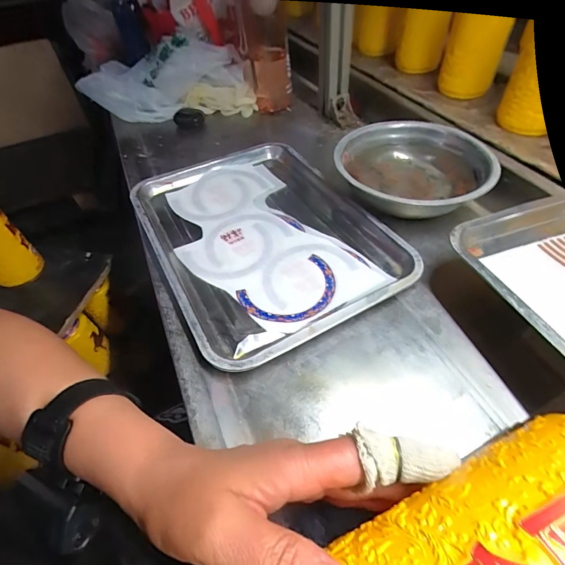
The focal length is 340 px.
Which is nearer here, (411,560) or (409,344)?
(411,560)

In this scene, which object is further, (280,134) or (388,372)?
(280,134)

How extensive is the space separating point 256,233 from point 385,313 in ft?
0.660

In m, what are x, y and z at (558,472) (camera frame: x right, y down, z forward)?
(0.114, 0.079, 0.140)

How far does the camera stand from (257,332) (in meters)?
0.343

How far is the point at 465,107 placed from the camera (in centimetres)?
67.5

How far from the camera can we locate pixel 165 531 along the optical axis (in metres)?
0.152

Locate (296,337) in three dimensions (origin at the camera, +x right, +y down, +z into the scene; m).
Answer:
(0.014, 0.053, 0.325)

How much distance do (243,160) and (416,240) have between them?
0.323m

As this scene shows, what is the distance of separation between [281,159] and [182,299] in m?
0.361

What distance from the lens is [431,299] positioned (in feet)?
1.232

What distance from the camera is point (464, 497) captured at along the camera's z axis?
5.83 inches

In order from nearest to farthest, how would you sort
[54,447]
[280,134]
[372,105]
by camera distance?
[54,447]
[372,105]
[280,134]

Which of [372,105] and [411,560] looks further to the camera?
[372,105]

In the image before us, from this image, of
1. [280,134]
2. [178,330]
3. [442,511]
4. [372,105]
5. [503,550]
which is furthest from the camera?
[280,134]

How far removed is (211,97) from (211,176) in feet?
1.110

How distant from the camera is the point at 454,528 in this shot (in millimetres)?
138

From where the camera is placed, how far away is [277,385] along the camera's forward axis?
314 millimetres

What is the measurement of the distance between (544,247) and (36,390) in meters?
0.481

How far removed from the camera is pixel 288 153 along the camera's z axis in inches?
23.91

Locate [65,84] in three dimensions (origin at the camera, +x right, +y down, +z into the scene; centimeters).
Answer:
(-78.8, -71.9, 122.7)

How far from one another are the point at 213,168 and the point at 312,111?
330mm

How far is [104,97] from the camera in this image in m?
0.660
